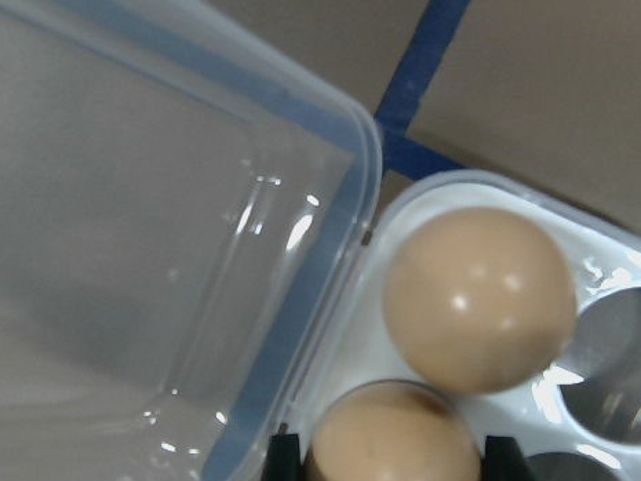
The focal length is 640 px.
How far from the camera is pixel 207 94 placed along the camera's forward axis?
0.620ft

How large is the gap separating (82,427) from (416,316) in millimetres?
122

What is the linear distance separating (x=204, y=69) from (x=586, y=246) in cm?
11.7

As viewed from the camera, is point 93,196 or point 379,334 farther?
point 93,196

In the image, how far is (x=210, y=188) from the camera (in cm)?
19.1

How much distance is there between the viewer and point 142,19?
0.188m

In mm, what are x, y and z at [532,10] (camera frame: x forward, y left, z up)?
(180, -59, 64)

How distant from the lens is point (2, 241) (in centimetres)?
19.6

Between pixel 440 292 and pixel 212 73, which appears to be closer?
pixel 440 292

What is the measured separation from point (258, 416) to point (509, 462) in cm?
8.7

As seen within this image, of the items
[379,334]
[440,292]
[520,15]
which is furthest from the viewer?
[520,15]

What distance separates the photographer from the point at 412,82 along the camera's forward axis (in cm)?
18.5

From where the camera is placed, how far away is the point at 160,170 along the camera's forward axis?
0.192 m

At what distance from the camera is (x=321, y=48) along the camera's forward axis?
0.186m

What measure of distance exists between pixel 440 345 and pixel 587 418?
69 mm

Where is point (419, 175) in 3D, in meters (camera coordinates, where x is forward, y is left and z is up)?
(0.187, -0.029, 0.019)

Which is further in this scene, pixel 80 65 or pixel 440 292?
pixel 80 65

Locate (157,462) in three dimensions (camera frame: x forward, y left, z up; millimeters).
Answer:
(199, 51, -70)

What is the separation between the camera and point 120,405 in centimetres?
19.9

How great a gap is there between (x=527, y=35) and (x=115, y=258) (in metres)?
0.137

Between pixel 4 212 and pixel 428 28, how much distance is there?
137 millimetres

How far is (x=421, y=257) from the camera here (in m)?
0.137

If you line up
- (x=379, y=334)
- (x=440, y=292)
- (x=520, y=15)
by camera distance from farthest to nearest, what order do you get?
(x=520, y=15), (x=379, y=334), (x=440, y=292)
